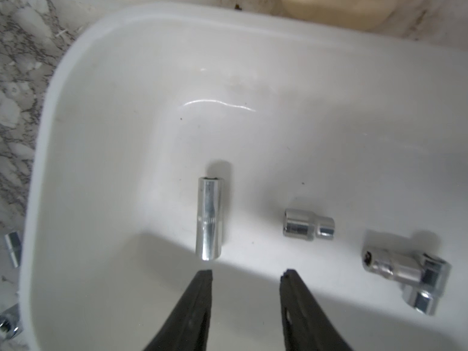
width across the long socket located at (209, 217):
17 mm
true length of the long socket located at (209, 217):
53 mm
point-to-point distance the long socket located at (209, 217)–the stepped socket located at (309, 224):
63 mm
the long socket located at (209, 217) depth:
136 mm
